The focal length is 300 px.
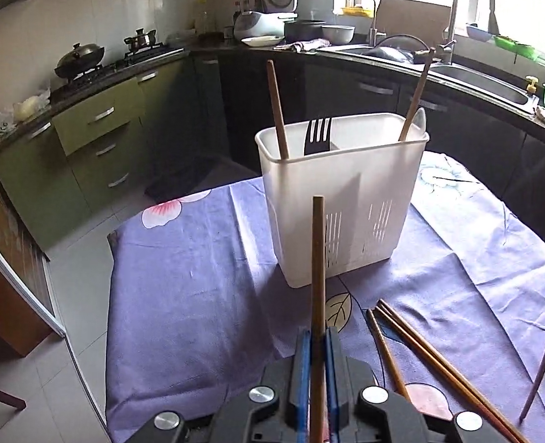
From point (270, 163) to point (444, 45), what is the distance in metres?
1.147

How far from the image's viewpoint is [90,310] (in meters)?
1.199

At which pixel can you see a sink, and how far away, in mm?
[480,78], 883 mm

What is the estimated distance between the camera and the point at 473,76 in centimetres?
90.1

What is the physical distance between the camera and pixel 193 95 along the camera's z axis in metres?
1.693

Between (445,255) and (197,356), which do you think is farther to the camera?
(445,255)

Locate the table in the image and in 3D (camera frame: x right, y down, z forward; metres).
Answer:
[181,284], at (-0.108, 0.071, 0.337)

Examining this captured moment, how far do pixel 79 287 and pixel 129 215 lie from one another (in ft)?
1.808

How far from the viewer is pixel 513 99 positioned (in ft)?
2.595

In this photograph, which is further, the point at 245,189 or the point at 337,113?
the point at 337,113

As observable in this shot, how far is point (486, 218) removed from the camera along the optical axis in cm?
37.4

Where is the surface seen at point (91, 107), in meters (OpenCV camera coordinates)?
(-0.914, -0.592, 1.236)

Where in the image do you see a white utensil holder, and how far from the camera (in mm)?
(343, 201), 250 mm

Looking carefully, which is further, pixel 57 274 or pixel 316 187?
pixel 57 274

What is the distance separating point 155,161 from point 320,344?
1.859 metres

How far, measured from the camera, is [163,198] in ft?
5.757

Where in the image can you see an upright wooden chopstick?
[317, 260]

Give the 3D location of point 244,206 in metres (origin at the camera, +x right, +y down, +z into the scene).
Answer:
(-0.041, -0.022, 0.434)

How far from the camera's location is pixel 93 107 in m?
1.244

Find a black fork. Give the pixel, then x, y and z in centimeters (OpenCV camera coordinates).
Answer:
[318,137], at (4.0, -7.9, 27.1)

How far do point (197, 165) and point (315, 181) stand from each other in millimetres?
1850

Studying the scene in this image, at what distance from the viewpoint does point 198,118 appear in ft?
5.938
